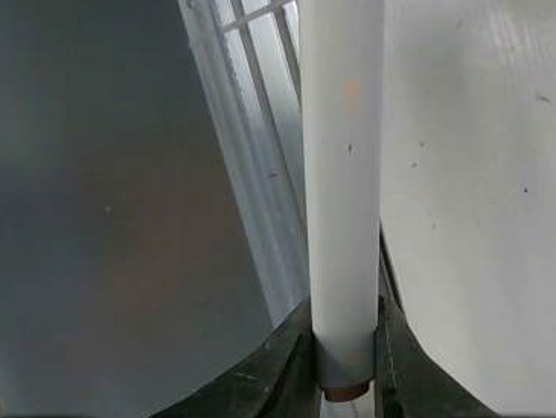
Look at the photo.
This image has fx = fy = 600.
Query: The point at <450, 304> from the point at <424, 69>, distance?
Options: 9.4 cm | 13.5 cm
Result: 13.5 cm
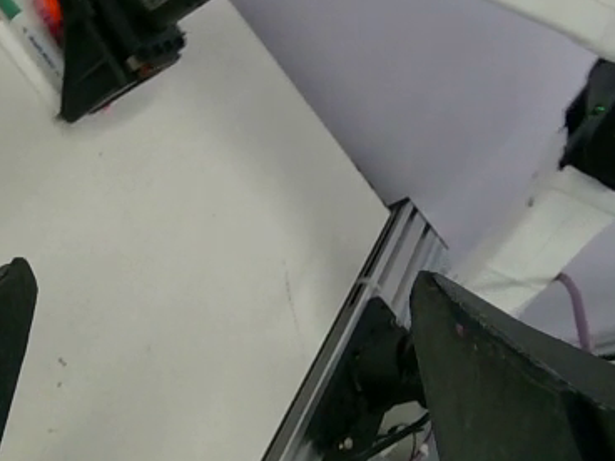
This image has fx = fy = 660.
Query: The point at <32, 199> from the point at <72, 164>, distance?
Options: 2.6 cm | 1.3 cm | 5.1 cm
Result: 5.1 cm
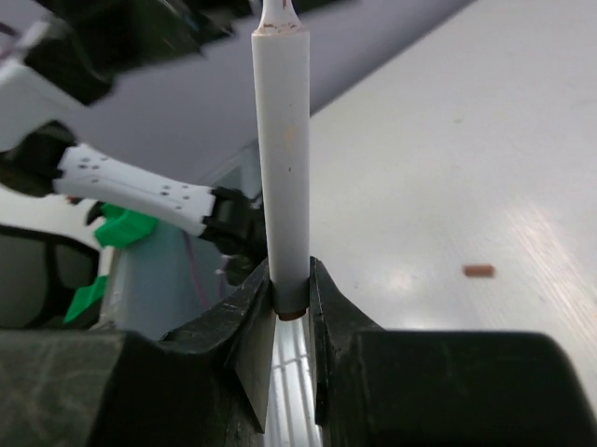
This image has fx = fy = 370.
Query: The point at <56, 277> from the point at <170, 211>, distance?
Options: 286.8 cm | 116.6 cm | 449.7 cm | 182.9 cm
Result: 116.6 cm
